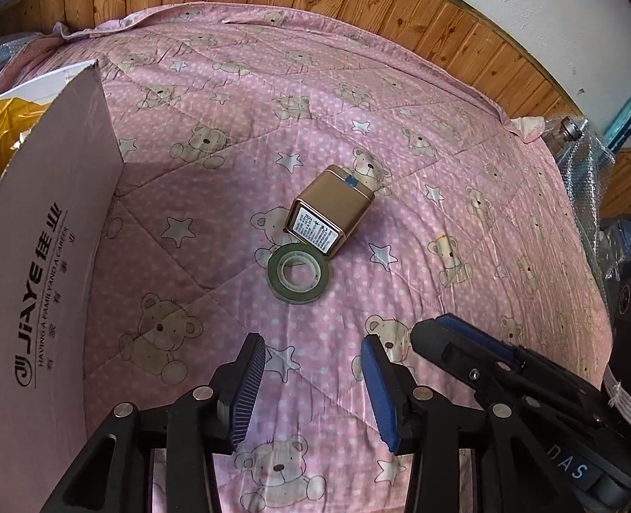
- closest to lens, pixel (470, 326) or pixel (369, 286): Pixel (470, 326).
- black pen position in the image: Can't see any black pen.
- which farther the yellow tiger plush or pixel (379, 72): Not visible.
